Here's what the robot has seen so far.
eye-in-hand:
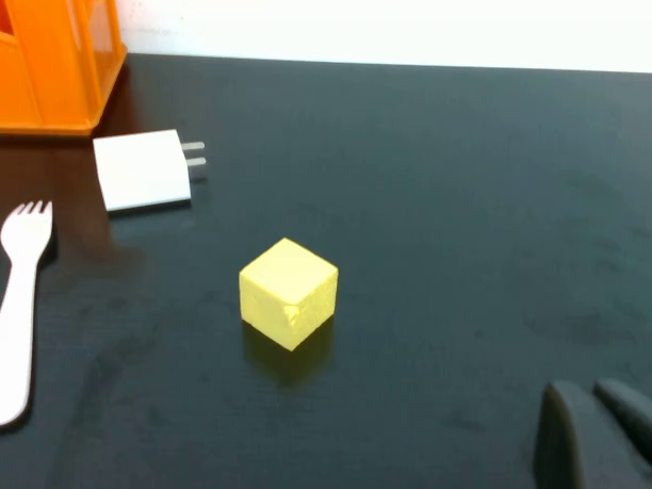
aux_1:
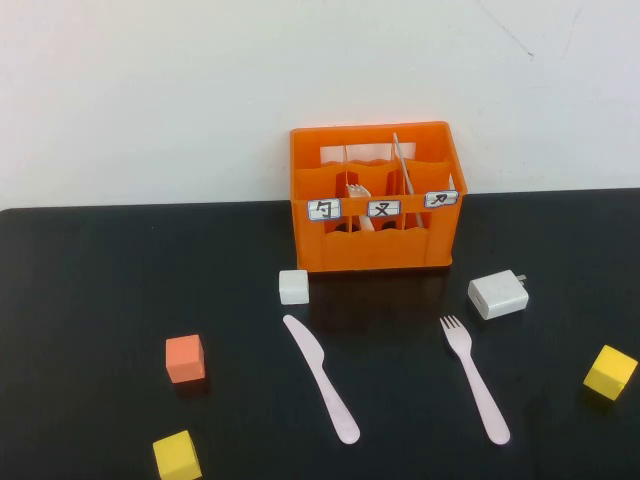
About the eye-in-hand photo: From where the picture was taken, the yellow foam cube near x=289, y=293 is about thirty-two centimetres away.
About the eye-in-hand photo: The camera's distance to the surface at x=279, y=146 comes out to forty-eight centimetres.
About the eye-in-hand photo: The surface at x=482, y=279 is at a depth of thirty-nine centimetres.
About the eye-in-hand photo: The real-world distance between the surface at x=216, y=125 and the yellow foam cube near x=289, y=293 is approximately twenty-two centimetres.
